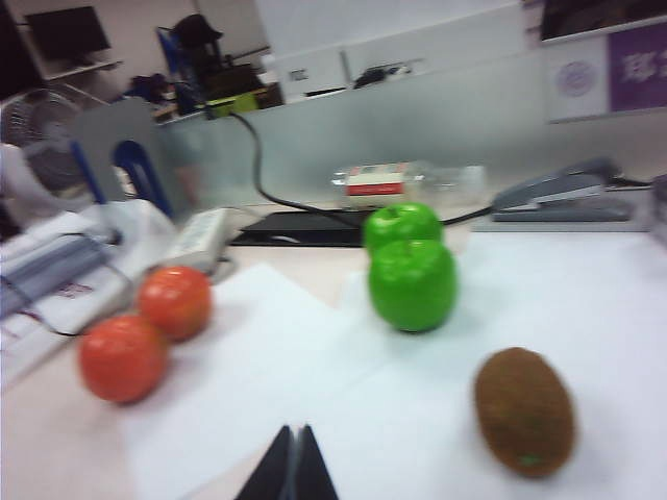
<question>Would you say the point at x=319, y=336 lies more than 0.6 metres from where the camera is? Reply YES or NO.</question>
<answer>NO</answer>
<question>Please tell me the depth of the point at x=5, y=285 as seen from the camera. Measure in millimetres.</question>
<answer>Depth: 630 millimetres.</answer>
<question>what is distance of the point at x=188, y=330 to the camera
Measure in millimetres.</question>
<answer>488 millimetres from the camera.</answer>
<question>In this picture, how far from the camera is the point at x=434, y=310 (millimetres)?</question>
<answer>Roughly 387 millimetres.</answer>
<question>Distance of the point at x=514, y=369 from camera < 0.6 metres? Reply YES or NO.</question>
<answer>YES</answer>
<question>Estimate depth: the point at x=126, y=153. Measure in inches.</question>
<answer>Around 33.7 inches.</answer>
